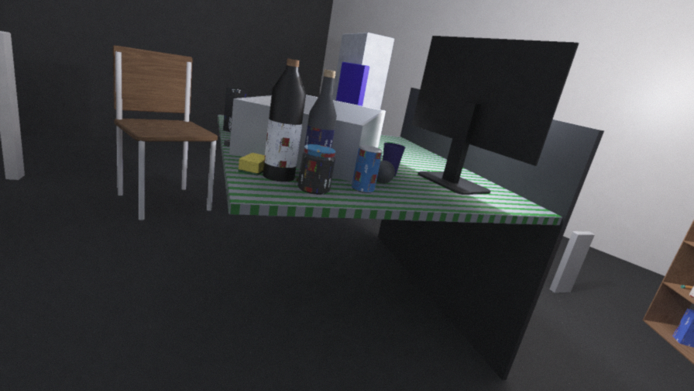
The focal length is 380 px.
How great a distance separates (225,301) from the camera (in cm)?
151.1

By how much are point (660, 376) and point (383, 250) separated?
1324 mm

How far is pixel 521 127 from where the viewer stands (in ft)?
3.64

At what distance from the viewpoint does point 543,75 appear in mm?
1051

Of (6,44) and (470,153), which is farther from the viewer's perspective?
(6,44)

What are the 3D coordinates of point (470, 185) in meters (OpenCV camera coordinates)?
(0.427, -0.033, 1.306)

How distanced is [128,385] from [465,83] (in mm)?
1389

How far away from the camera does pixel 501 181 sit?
142.0cm

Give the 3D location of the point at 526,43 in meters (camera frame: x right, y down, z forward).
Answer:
(0.517, -0.439, 1.089)

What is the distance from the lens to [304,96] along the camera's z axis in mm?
966

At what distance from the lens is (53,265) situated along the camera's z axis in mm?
1533

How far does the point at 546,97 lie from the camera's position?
1046mm

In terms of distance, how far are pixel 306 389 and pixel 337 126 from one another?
0.81m

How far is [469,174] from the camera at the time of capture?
152.0 cm

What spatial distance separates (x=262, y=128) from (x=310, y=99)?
59.4 centimetres

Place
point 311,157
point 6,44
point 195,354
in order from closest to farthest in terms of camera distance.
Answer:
point 311,157
point 195,354
point 6,44

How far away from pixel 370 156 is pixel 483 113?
45.7cm

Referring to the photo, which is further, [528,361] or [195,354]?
[528,361]

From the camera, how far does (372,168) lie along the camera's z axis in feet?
3.36

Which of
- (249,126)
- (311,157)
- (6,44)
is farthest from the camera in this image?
(6,44)

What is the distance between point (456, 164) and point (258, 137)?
2.158 feet

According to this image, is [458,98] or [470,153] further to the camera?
[470,153]

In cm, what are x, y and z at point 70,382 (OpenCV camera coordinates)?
(-77.4, 52.3, 105.6)
